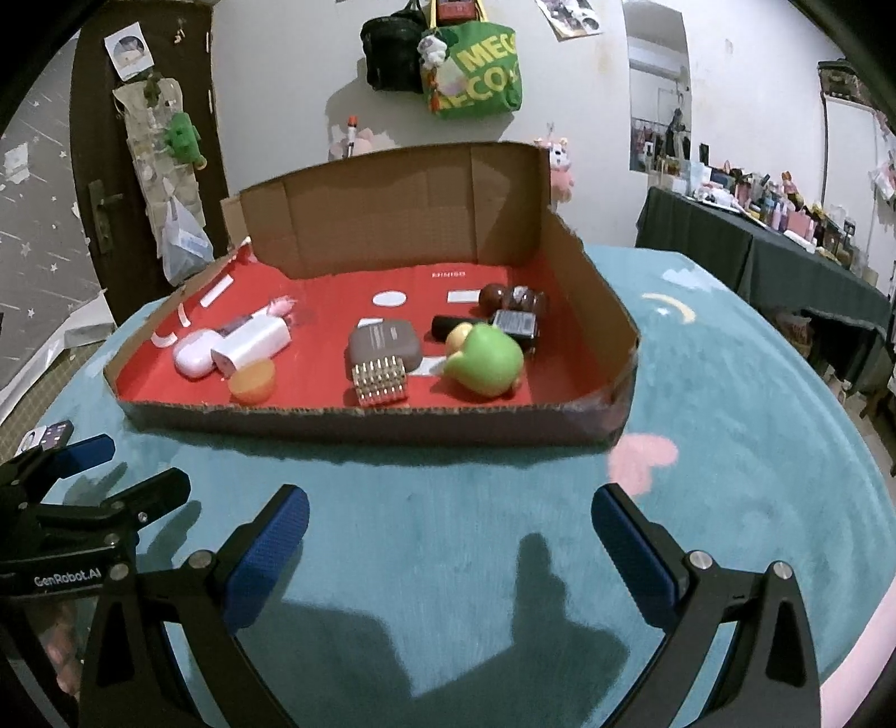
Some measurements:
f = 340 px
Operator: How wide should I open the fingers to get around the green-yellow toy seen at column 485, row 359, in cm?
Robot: 3.7
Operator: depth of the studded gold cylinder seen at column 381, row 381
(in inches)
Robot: 7.6
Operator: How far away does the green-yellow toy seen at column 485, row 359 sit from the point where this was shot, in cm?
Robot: 18.6
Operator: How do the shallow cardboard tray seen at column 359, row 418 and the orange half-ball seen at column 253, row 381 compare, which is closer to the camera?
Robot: shallow cardboard tray
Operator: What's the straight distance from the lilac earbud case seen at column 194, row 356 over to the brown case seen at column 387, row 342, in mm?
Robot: 171
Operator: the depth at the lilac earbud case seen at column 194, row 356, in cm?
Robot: 22.7
